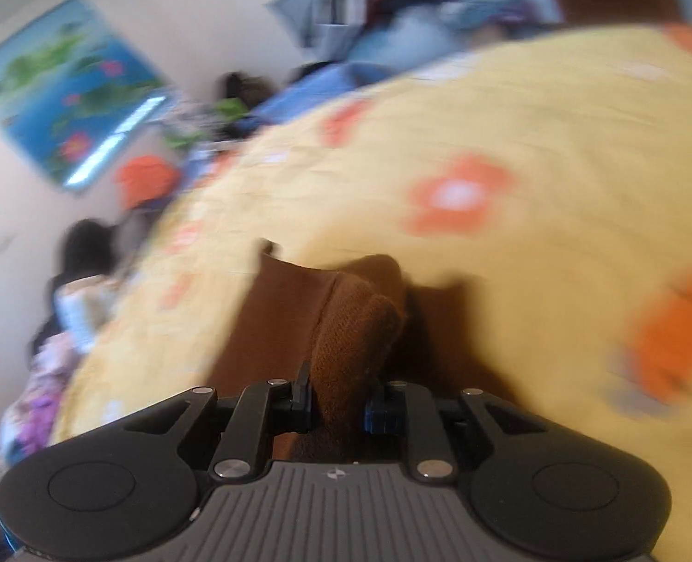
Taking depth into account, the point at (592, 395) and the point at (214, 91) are 3189mm apart.
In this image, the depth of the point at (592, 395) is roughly 120mm.
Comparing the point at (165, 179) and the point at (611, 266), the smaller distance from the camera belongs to the point at (611, 266).
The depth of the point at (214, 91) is 2515mm.
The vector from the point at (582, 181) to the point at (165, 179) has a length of 1617mm.
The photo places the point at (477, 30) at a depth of 1342mm.
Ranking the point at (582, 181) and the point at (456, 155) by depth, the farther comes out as the point at (456, 155).
